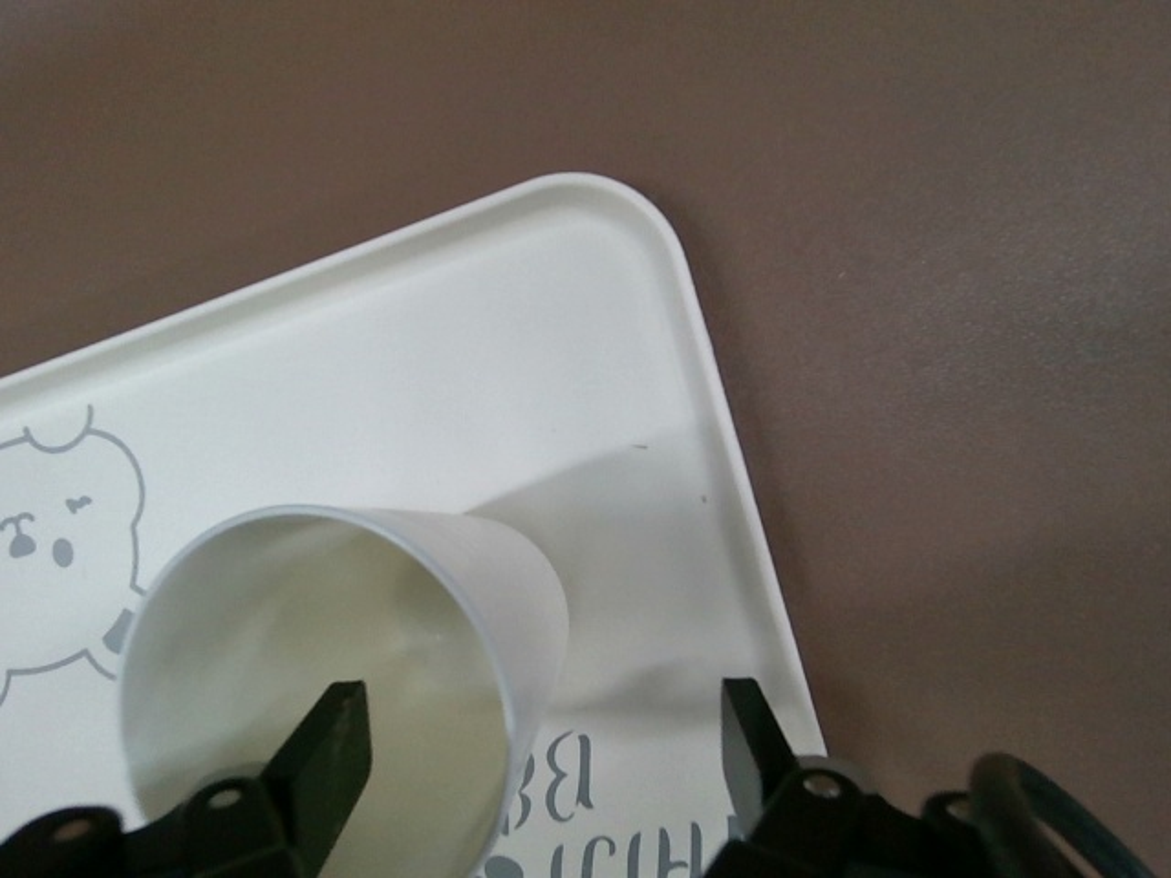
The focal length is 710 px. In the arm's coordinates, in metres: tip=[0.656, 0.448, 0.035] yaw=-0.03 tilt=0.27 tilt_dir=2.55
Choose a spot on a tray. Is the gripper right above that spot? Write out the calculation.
Tray: at (502, 361)
Where the gripper would land: (543, 699)
Error right in the image ≈ -0.021 m
Error up in the image ≈ 0.084 m
Image right, in the arm's axes = (cos(yaw), sin(yaw)) = (cos(-0.03), sin(-0.03)) = (1.000, -0.030)
Image up, in the arm's axes = (-sin(yaw), cos(yaw)) = (0.030, 1.000)
Move = error right × image right + error up × image up = -0.021 × (1.000, -0.030) + 0.084 × (0.030, 1.000) = (-0.018, 0.085) m
New position = tip + move = (0.656, 0.448) + (-0.018, 0.085) = (0.638, 0.533) m
Distance to move = √((-0.018)² + 0.085²) = 0.087 m
Lined up (within 0.02 m)? 0.087 ≥ 0.02, so no
